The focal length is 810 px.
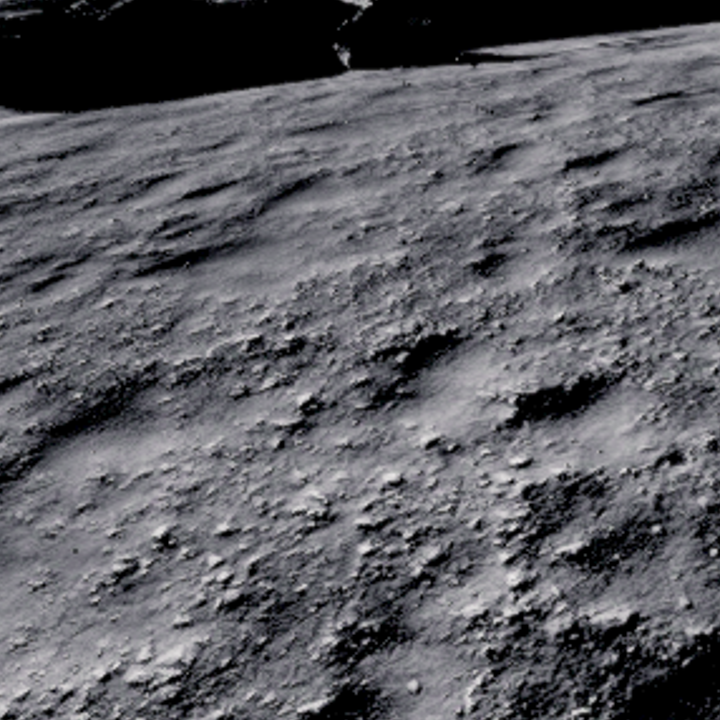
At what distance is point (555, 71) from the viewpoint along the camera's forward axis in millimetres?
11740

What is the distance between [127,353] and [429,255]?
2.51 meters

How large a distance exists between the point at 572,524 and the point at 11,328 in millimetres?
5110

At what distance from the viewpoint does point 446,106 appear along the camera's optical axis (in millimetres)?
10872

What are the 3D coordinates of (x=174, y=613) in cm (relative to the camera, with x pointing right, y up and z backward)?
(-85, -116, -357)

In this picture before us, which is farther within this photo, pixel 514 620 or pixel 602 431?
pixel 602 431

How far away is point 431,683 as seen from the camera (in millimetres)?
3021

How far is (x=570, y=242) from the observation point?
6.39m

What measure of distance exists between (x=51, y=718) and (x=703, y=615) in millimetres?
2645

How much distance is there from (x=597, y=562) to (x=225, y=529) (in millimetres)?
1808

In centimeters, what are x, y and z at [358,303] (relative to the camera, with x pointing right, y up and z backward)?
(-2, 41, -608)

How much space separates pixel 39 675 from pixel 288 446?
1791mm

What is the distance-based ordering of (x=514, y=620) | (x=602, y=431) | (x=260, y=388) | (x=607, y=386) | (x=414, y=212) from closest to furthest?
(x=514, y=620), (x=602, y=431), (x=607, y=386), (x=260, y=388), (x=414, y=212)

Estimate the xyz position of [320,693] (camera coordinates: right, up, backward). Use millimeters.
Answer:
(-155, -1314, -3062)

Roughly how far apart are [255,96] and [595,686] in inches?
491

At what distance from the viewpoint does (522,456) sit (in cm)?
415

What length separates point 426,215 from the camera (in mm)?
7403

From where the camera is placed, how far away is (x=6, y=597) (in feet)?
12.6

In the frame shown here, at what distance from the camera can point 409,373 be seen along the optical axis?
5.07 meters

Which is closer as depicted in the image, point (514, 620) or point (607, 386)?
point (514, 620)

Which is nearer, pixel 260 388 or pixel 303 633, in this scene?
pixel 303 633

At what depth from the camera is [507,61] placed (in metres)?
13.8

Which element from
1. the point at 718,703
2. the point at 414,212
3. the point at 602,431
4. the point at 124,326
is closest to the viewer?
the point at 718,703
